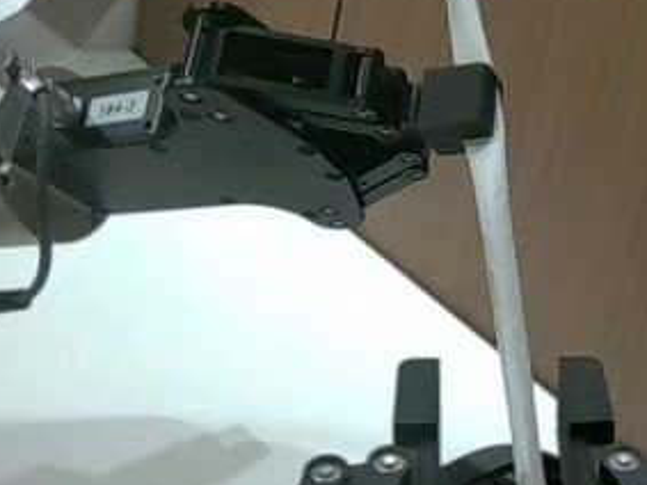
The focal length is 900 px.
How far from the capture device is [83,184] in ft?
0.924

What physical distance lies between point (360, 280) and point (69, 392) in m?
0.215

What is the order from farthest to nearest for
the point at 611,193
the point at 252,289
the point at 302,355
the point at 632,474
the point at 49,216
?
the point at 252,289
the point at 302,355
the point at 611,193
the point at 49,216
the point at 632,474

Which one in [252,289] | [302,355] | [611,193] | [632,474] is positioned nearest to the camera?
[632,474]

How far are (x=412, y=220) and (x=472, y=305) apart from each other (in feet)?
0.268

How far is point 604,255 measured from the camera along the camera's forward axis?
51.5cm

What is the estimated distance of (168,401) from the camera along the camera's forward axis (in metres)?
0.505

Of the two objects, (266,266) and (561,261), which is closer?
(561,261)

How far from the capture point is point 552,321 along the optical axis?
558 mm

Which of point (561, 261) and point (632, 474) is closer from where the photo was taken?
point (632, 474)

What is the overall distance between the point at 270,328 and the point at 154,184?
31.0cm

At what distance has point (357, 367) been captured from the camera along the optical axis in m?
0.552

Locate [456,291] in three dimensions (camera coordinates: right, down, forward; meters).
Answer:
(0.094, 0.035, 0.631)

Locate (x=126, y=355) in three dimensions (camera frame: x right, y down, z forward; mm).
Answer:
(-110, 64, 533)

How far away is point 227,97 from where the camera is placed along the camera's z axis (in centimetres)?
22.3

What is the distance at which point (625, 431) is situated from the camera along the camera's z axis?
0.520 meters

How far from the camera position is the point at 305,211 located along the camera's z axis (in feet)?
0.914

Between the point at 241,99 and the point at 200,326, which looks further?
the point at 200,326

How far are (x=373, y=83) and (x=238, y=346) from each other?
0.352 metres

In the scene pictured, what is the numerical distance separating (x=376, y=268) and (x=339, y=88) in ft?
1.419

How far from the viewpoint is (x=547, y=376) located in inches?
22.29

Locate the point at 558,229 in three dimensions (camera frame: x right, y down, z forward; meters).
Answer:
(0.145, -0.007, 0.541)
